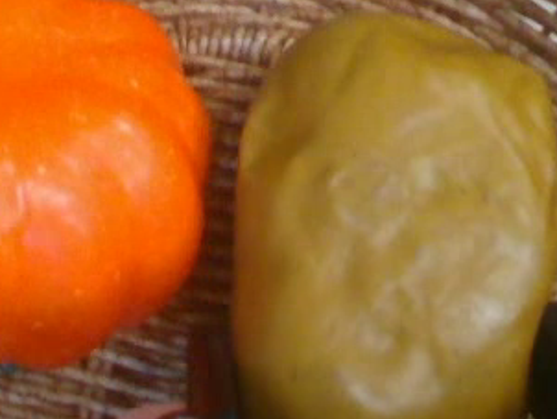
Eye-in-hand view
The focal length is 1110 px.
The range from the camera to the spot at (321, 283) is 169 millimeters.
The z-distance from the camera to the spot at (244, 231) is 184 millimeters.
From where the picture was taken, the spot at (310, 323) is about 167 millimeters away.
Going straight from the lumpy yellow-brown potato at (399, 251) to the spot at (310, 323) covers 17 millimeters.
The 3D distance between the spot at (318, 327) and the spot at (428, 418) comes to 20 millimeters.
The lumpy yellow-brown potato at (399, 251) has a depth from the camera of 169 millimeters.
